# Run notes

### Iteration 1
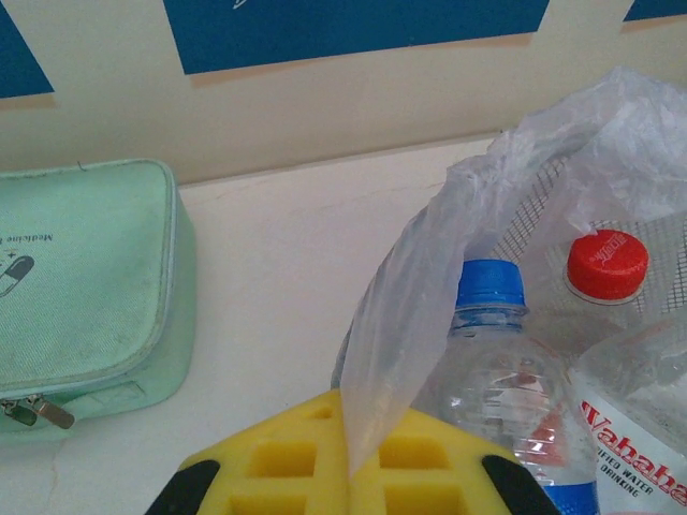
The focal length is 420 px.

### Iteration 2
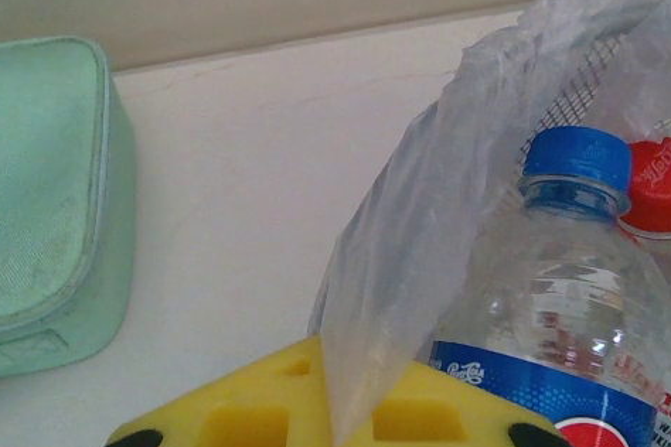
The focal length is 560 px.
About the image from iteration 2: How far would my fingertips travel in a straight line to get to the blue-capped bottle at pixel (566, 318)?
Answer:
roughly 2.9 in
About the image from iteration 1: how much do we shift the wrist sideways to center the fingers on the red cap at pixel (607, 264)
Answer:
right 4.0 in
